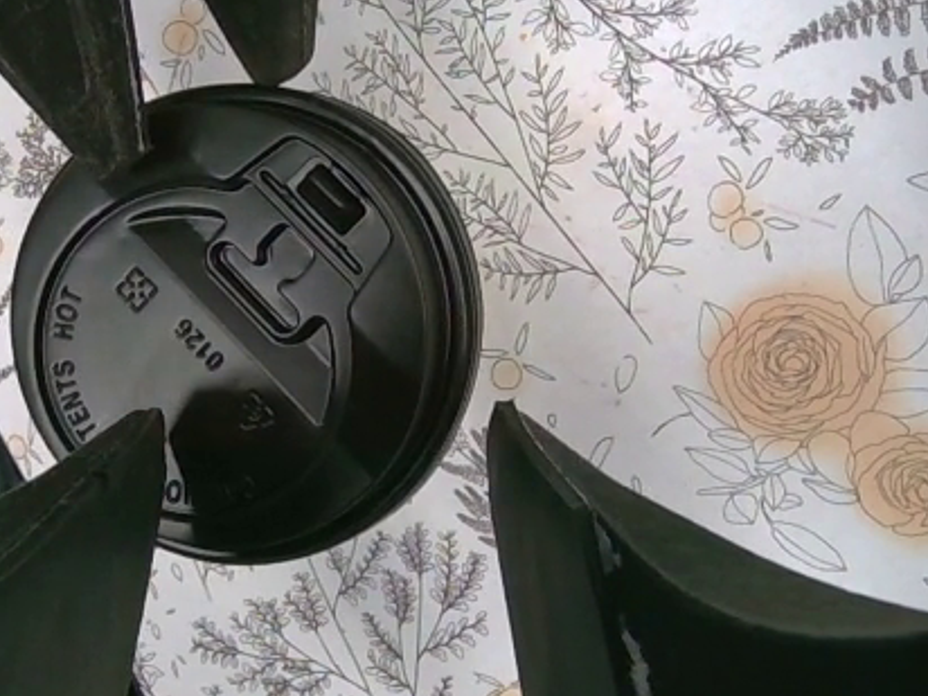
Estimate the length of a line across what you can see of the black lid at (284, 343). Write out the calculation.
Actual span ≈ 8.3 cm
Opposite edges: (72, 162), (430, 467)
Span in pixels = √((430 - 72)² + (467 - 162)²) = 470 px
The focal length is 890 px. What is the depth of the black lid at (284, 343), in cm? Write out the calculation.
Depth = focal length · actual span / span in pixels = 890 · 8.3 / 470 = 15.7 cm
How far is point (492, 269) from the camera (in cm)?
26.2
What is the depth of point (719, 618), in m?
0.07
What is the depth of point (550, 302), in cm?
25.6
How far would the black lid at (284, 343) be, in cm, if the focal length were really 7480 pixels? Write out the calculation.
Depth = focal length · actual span / span in pixels = 7480 · 8.3 / 470 = 132.1 cm
